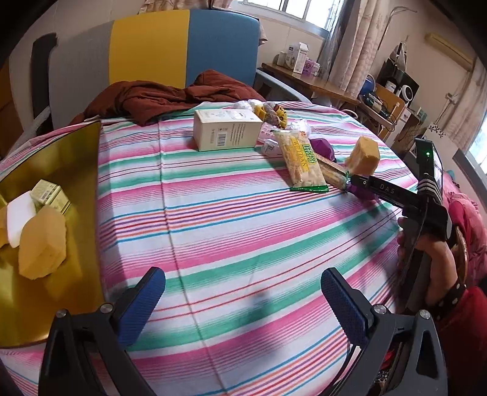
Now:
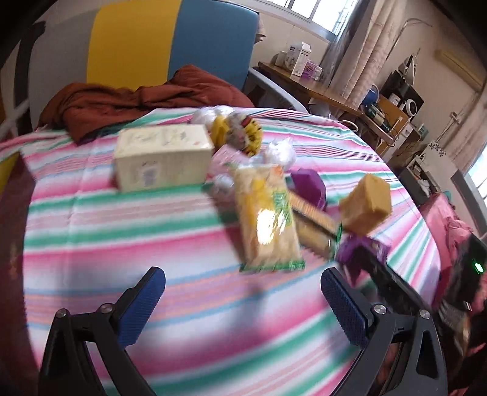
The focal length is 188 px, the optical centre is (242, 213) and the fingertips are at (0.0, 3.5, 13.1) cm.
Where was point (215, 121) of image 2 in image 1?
[255, 108]
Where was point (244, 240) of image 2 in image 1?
[290, 172]
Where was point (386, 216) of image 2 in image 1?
[377, 162]
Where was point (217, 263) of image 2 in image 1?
[276, 186]
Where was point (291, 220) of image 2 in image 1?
[316, 161]
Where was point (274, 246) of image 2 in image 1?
[308, 174]
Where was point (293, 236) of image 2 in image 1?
[319, 169]
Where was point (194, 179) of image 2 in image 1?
[248, 144]
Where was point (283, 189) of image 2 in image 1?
[308, 144]
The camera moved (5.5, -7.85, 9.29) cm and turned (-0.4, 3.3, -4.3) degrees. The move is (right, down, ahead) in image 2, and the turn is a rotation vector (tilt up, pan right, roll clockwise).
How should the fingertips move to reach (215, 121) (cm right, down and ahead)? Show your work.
Same point in image 1: (255, 108)
Lens distortion: too large to triangulate
Depth by eye ≈ 21.2 cm
Right of the camera ≈ -3.4 cm
Down from the camera ≈ -11.4 cm
Offset = (right, down, depth) − fingertips = (-3.4, -11.4, 21.2) − (0.0, 3.5, 13.1) = (-3.4, -14.9, 8.1) cm
Is that point where the fingertips would close? no
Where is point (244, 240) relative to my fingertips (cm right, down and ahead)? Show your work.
Same point in image 1: (290, 172)
Lens distortion: small
With the camera's turn undone = (290, 172) rotated by (0.4, -3.3, 4.3) degrees = (282, 174)
Shift in y = 174 − 240 = -66 px
Pixels from centre = 174 − 213 = -39 px
Depth = (focal length × move down − pixels from centre × move ahead) ÷ shift = (188 × (-7.85) − (-39) × 9.29) ÷ (-66) = (-1475.8 − (-362.31)) ÷ (-66) = -1113.49 ÷ (-66) = 16.9 cm
Right of the camera = (x − centre x) × depth ÷ focal length = (244 − 242) × 16.9 ÷ 188 = 0.2 cm
Down from the camera = (y − centre y) × depth ÷ focal length = (240 − 213) × 16.9 ÷ 188 = 2.4 cm
Offset = (right, down, depth) − fingertips = (0.2, 2.4, 16.9) − (0.0, 3.5, 13.1) = (0.2, -1.1, 3.8) cm
Is that point where the fingertips would close? no
